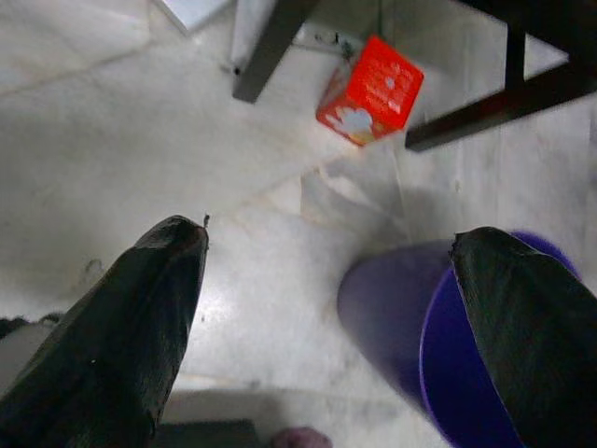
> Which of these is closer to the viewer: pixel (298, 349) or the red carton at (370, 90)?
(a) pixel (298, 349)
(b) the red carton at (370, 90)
b
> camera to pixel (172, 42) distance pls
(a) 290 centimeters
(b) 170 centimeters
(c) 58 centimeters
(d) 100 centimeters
c
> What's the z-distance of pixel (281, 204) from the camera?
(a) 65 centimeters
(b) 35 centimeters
a
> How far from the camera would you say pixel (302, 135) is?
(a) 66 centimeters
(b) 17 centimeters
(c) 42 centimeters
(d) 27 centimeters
a
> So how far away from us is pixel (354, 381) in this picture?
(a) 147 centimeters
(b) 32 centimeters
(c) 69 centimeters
c
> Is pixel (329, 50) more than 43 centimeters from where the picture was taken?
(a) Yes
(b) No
a
